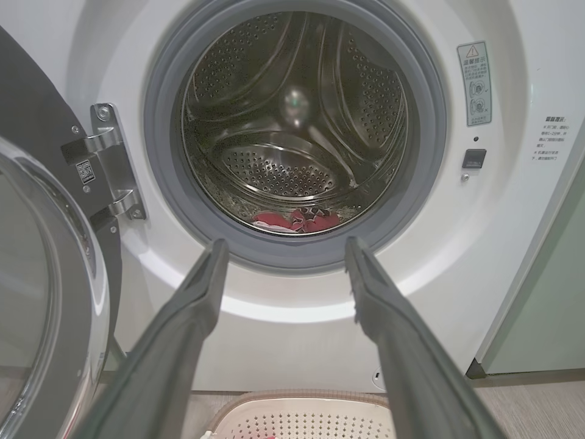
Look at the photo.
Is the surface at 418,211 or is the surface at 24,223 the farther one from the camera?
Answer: the surface at 418,211
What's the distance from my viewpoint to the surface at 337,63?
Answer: roughly 327 millimeters
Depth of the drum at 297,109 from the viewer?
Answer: roughly 371 millimeters
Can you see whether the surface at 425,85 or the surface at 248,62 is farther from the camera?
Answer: the surface at 248,62
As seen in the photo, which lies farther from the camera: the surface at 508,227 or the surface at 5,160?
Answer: the surface at 508,227
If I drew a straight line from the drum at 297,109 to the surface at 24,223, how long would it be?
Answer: roughly 295 millimeters
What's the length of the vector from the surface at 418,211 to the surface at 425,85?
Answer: roughly 151 millimeters
